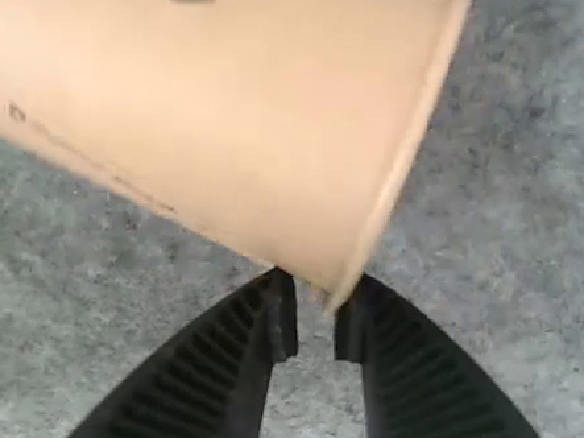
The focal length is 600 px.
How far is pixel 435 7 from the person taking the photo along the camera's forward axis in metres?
0.105

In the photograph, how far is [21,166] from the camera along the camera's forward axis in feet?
0.558

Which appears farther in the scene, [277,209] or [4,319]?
[4,319]

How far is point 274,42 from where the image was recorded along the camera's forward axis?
0.345 feet

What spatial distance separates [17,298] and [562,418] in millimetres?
187

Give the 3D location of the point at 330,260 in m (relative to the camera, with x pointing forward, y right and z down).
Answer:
(0.111, 0.007, 0.008)

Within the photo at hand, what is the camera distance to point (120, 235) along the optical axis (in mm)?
178

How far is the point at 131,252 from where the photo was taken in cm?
18.1

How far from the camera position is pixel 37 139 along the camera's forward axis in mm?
126

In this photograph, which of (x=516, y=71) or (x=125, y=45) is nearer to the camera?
(x=125, y=45)

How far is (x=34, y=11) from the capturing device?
11.3cm

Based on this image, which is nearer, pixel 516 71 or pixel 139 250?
pixel 516 71

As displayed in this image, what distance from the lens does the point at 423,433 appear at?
88mm

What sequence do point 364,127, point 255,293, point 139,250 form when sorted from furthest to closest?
1. point 139,250
2. point 255,293
3. point 364,127

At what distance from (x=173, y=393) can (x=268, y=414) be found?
0.126m

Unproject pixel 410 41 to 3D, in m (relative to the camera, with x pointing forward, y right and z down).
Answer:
(0.102, 0.021, -0.031)

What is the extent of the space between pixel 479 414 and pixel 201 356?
4.6 centimetres

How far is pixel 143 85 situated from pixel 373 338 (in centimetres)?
6.2

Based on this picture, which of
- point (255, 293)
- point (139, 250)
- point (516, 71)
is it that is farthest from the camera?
point (139, 250)

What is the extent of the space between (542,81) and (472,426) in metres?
0.098

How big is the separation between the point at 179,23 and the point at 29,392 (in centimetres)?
15.6

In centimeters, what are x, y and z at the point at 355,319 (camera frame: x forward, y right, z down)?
(11.7, 1.2, 2.0)

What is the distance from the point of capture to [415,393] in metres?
0.096
